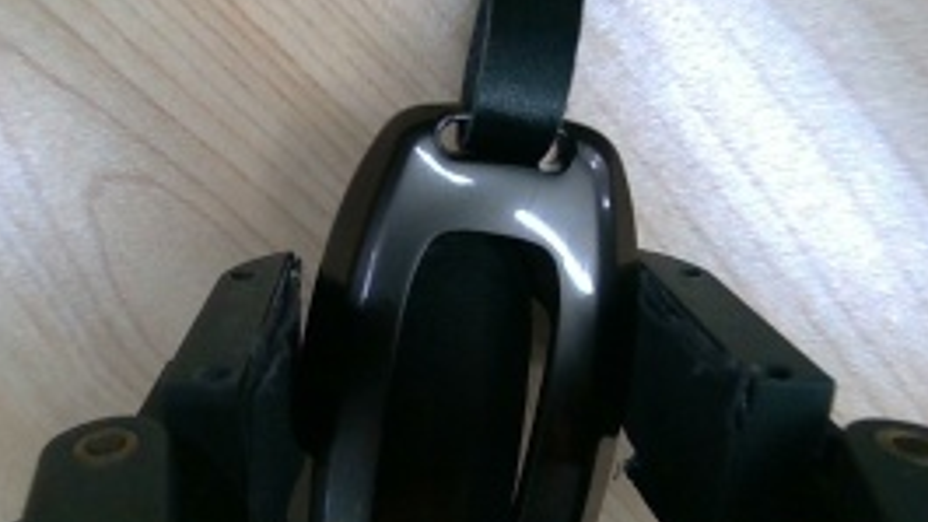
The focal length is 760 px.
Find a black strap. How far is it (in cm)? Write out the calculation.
Pixel: (523, 47)
Opposite edges: (476, 35), (575, 54)
Size in the image = √((575 − 476)² + (54 − 35)²) = 101 px
True size ≈ 1.1 cm
Depth = focal length × true size / size in the image = 760 × 1.1 / 101 = 8.3 cm
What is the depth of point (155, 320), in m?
0.124
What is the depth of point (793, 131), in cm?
11.2
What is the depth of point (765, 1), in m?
0.110
